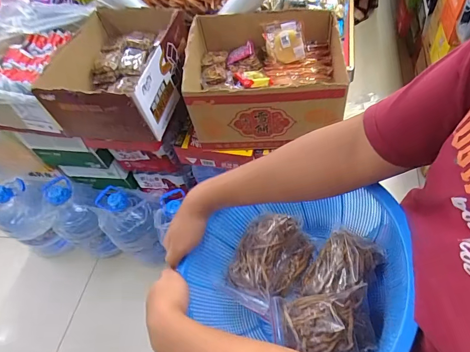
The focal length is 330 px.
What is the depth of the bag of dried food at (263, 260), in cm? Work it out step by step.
Endpoints: (298, 219), (237, 301)
Actual span ≈ 16.2 cm
Span in the image = √((298 − 237)² + (301 − 219)²) = 102 px
Distance from the camera = focal length × actual span / span in the image = 330 × 16.2 / 102 = 52.4 cm
